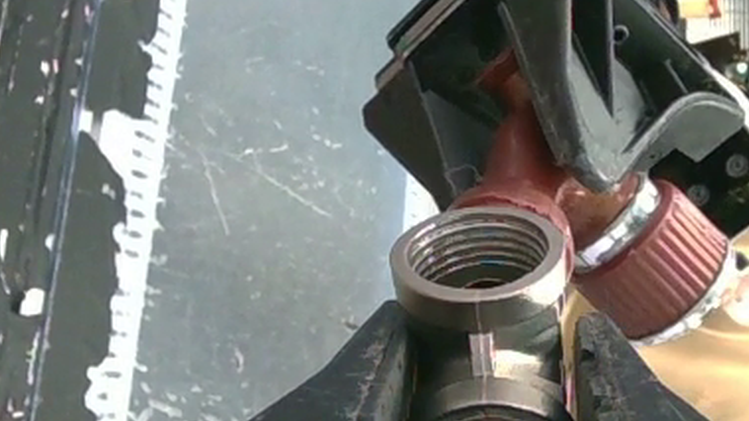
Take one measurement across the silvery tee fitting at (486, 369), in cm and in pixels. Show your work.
Real span ≈ 1.7 cm
Opposite edges: (416, 372), (564, 366)
Span in pixels = sqrt((564 - 416)^2 + (372 - 366)^2) = 148 px
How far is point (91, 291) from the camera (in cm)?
44.0
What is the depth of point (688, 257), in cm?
20.9
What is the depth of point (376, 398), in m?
0.09
